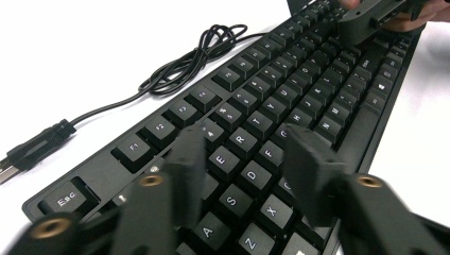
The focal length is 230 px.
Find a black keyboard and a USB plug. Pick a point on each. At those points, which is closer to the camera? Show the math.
Black keyboard: at (317, 85), depth ≈ 18.5 cm
USB plug: at (32, 151), depth ≈ 12.8 cm
Comparison: 12.8 < 18.5
Answer: USB plug
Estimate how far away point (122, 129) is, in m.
0.158
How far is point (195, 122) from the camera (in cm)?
14.7
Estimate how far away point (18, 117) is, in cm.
15.1
